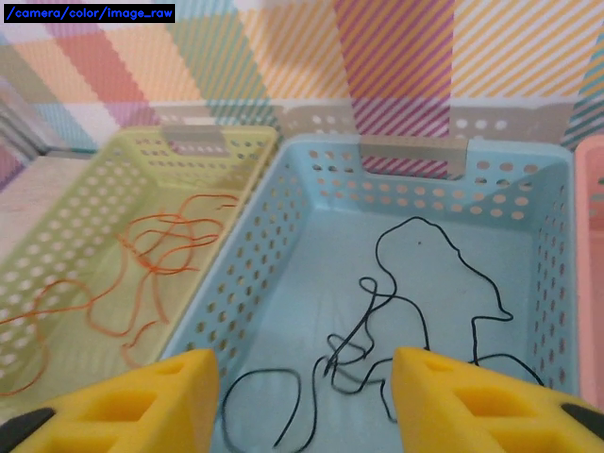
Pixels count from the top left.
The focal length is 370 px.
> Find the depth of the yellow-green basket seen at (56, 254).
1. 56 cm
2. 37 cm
2
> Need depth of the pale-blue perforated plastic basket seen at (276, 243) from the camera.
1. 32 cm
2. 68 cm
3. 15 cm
1
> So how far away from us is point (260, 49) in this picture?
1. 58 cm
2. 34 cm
2
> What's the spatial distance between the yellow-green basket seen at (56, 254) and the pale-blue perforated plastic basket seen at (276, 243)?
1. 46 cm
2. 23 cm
2
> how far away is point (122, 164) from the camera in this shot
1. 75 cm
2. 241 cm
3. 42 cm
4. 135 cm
3
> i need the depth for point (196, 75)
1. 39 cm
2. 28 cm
1
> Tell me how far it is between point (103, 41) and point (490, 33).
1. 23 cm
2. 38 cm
2
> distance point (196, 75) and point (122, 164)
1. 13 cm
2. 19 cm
1
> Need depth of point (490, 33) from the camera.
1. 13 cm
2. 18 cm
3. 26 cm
3
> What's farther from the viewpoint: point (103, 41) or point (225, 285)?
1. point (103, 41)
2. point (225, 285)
1
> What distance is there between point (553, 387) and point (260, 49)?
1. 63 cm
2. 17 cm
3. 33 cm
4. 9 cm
3
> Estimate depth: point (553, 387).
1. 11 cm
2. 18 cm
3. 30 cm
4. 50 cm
2
